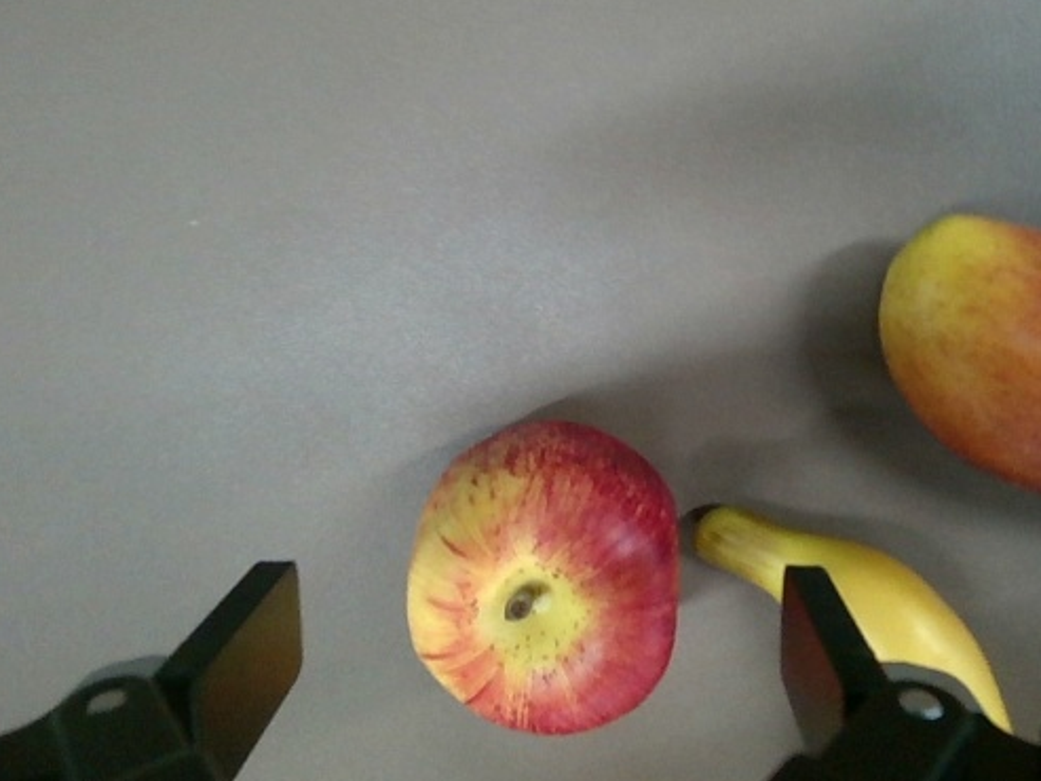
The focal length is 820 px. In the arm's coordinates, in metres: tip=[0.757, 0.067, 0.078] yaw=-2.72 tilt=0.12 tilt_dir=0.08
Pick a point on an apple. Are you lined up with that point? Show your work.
Apple: at (545, 554)
Where the gripper would land: (556, 569)
Offset right in the picture ≈ -0.003 m
Offset up in the picture ≈ 0.003 m
Picture right, in the arm's axes = (cos(yaw), sin(yaw)) = (cos(-2.72), sin(-2.72)) = (-0.912, -0.409)
Picture up, in the arm's axes = (-sin(yaw), cos(yaw)) = (0.409, -0.912)
Move = offset right × picture right + offset up × picture up = -0.003 × (-0.912, -0.409) + 0.003 × (0.409, -0.912) = (0.004, -0.002) m
Goal = tip + move = (0.757, 0.067) + (0.004, -0.002) = (0.761, 0.065) m
Distance to move = √(0.004² + (-0.002)²) = 0.004 m
Lined up (within 0.02 m)? 0.004 < 0.02, so yes
